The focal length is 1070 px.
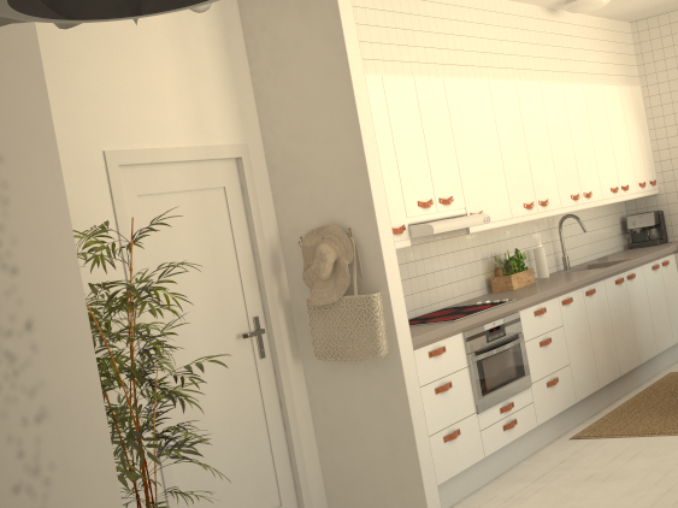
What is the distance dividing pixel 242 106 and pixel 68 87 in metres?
1.11

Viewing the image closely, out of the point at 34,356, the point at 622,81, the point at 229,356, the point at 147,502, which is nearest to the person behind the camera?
the point at 34,356

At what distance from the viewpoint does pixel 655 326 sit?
818 cm

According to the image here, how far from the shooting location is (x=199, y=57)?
5.20m

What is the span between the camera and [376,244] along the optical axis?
5.17 metres

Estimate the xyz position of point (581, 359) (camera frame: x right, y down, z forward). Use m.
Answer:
(1.59, 0.69, 6.98)

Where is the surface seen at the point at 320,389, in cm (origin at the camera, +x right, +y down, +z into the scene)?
(-9, 69, 547)

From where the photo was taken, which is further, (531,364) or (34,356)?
(531,364)

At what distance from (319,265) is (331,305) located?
21cm

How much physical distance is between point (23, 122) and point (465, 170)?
4.61 metres

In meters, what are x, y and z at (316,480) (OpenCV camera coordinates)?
(-0.12, 1.16, 5.49)

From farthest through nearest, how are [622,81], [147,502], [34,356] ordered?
[622,81] > [147,502] > [34,356]

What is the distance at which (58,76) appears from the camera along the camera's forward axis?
14.7ft

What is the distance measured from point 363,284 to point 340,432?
0.79 m

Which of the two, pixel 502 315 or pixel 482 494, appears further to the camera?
pixel 502 315

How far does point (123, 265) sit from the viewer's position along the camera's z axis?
4.63 m

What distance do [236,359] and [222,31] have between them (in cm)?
163

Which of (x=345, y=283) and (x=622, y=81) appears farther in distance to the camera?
(x=622, y=81)

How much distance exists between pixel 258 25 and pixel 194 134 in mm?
728

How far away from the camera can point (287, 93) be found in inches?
212

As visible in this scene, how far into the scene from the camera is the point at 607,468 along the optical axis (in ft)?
18.8

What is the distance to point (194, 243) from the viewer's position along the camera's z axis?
5.06 meters

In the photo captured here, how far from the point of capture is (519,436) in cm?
614
